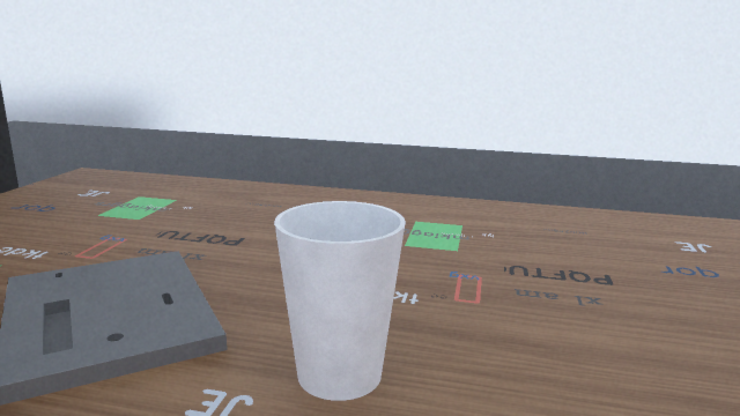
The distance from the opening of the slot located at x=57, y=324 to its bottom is 1.1 cm.
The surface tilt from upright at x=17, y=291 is 90 deg.
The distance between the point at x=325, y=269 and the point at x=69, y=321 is 24.8 cm.
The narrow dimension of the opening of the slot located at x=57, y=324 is 1.8 cm.
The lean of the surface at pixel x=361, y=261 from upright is 6 deg.
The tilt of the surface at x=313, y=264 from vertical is 6 deg.
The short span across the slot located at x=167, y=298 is 0.7 cm.
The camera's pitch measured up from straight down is 72 deg.
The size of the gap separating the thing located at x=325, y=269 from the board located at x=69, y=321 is 5.8 cm.
